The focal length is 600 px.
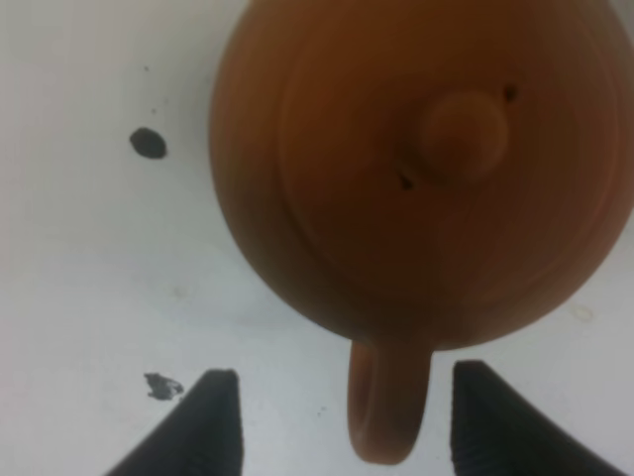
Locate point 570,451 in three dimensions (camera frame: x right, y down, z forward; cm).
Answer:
(3.4, 2.9, 8.4)

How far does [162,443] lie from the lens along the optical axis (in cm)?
8.9

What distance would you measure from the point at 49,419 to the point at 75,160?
0.082 metres

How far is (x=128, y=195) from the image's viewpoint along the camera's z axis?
0.180 metres

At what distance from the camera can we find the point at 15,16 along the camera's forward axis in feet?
0.567

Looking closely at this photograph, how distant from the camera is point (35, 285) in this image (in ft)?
0.606

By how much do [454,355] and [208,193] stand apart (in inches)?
3.54

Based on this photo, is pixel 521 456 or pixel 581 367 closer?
pixel 521 456

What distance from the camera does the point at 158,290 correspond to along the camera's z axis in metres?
0.185

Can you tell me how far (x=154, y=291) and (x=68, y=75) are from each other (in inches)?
2.64

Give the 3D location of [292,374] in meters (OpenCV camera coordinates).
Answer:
(-0.008, 0.042, 0.189)

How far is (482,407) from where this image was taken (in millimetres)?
97

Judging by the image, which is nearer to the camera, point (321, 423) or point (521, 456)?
point (521, 456)

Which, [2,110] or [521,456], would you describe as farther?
[2,110]

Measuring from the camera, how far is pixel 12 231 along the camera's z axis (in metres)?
0.182

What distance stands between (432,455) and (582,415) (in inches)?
1.90

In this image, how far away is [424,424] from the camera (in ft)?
0.629

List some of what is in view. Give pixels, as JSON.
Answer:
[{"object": "loop handle", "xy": [388, 407]}]
